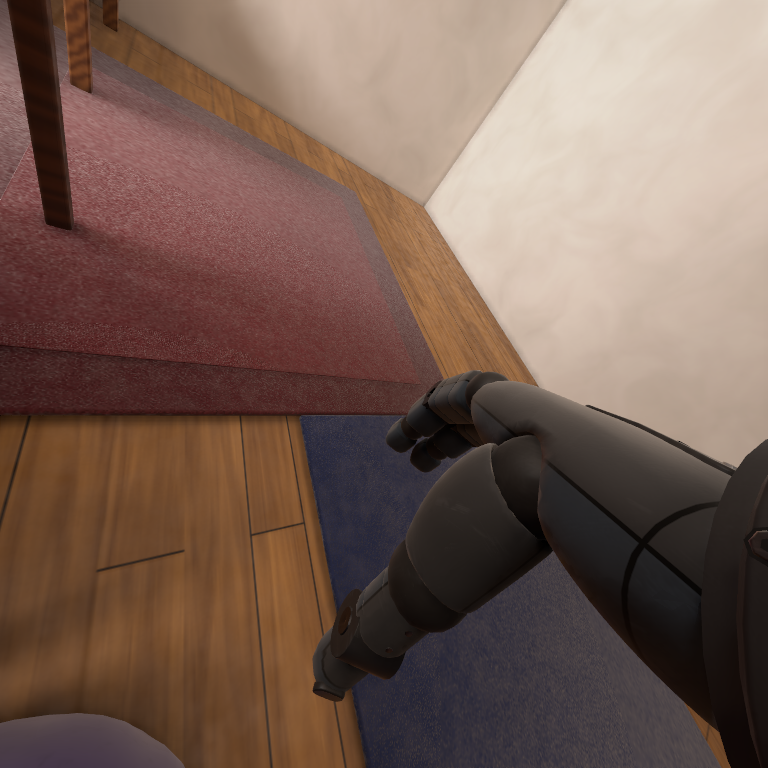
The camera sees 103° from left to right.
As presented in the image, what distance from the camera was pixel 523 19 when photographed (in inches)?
90.94

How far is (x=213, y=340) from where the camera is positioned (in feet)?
2.933

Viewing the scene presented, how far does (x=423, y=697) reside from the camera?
0.691 m

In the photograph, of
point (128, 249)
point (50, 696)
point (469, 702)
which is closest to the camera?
point (50, 696)

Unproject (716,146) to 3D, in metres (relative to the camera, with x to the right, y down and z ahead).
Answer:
(1.783, -1.273, 1.624)

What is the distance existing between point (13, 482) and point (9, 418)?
0.433 ft

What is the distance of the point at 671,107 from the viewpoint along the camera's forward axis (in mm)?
1779

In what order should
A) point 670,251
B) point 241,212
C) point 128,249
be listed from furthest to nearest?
point 670,251
point 241,212
point 128,249

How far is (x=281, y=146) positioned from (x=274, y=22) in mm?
721

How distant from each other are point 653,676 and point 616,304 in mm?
1851

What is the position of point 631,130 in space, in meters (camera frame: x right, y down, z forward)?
(1.572, -1.610, 1.923)

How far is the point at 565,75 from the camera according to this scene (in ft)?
7.434

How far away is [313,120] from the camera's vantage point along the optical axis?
243.9 centimetres

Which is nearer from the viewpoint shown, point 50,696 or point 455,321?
point 50,696

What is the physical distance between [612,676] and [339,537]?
1.123 metres

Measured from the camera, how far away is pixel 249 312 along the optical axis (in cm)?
103.3

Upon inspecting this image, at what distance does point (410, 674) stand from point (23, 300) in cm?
122.4

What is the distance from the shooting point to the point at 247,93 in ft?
7.205

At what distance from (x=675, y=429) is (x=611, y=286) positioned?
93.4cm

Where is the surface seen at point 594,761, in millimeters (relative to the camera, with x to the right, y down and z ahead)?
(582, 1043, 837)

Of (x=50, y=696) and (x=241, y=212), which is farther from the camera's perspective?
(x=241, y=212)

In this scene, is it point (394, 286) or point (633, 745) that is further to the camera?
point (394, 286)

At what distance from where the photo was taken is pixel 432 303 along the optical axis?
202.6cm
